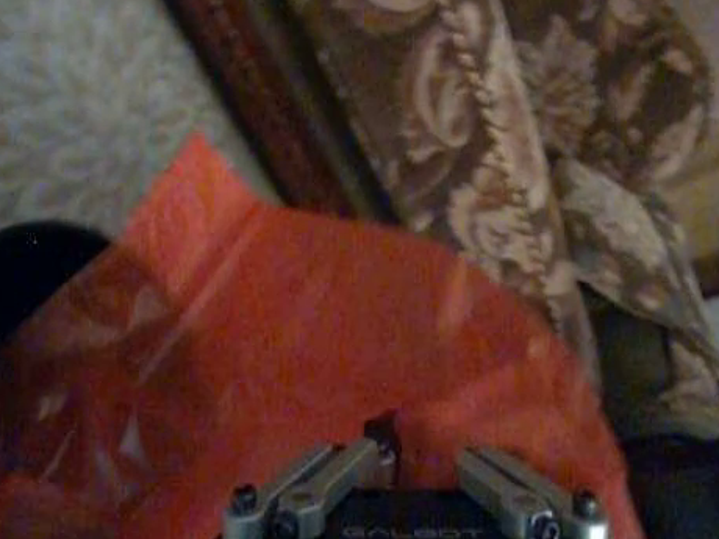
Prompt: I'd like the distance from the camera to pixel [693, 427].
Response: 109.3cm

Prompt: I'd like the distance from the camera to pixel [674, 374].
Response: 114.8cm

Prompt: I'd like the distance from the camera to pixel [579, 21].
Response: 124.5cm

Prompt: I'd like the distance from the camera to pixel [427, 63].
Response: 67.0cm

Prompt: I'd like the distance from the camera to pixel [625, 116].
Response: 139.9cm

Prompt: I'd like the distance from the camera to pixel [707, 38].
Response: 157.3cm

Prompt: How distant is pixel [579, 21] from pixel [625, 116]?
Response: 28.9cm

